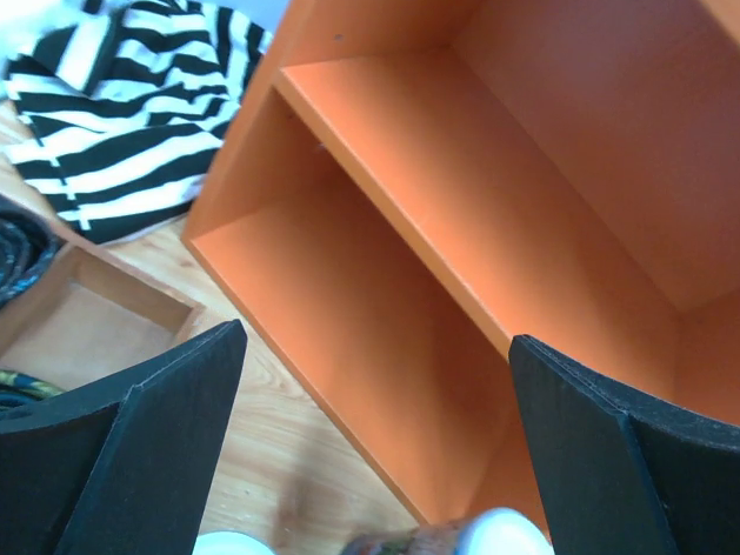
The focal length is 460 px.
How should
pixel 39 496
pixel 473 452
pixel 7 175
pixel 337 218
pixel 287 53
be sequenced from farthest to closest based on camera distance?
1. pixel 337 218
2. pixel 473 452
3. pixel 7 175
4. pixel 287 53
5. pixel 39 496

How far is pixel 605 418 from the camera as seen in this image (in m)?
0.084

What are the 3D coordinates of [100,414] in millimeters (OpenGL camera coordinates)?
(-45, -23, -76)

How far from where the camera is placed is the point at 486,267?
26.6 centimetres

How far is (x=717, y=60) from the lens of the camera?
0.295m

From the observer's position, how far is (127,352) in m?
0.312

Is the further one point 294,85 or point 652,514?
point 294,85

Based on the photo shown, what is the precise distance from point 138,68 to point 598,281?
43.7cm

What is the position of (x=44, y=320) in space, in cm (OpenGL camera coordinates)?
(-20.9, -2.8, -29.5)

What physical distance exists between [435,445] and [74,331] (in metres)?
0.297

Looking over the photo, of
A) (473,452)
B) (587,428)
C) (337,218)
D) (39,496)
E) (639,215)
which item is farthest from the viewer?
(337,218)

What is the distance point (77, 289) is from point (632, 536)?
343mm

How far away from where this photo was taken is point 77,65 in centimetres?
37.7

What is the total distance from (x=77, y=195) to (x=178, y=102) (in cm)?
14.0

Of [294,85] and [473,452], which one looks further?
[473,452]

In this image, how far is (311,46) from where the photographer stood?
0.841ft

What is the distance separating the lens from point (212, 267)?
37.6 centimetres

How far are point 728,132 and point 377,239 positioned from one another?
0.311m

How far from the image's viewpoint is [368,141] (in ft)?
0.865

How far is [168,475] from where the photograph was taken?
0.100m

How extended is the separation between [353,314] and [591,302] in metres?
0.206

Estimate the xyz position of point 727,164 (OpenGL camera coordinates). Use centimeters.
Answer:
(25.8, 8.2, -32.4)

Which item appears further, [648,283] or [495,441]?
[495,441]
